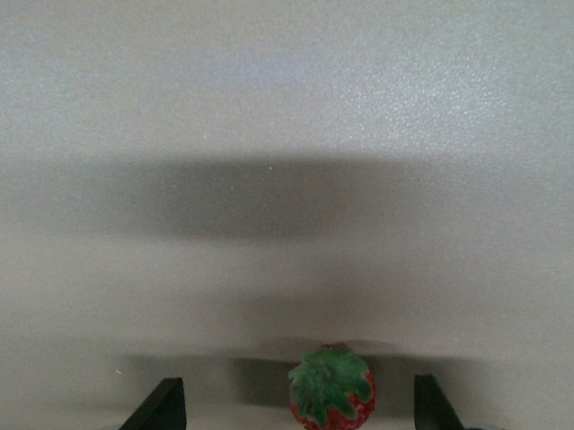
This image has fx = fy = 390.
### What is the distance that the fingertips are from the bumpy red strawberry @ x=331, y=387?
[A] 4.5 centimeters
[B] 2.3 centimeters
[B] 2.3 centimeters

